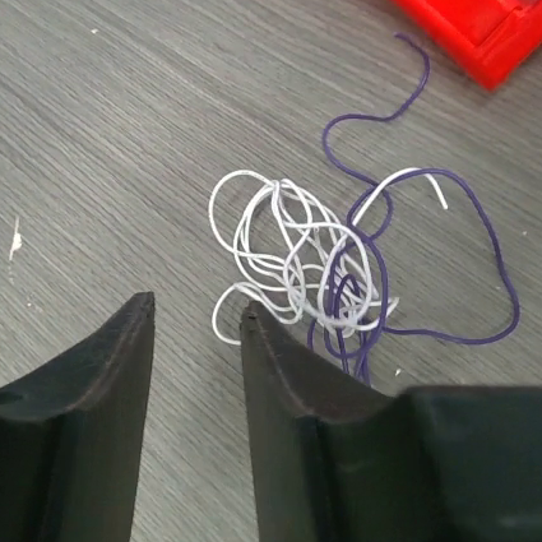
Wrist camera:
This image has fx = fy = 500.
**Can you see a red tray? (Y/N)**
Y.

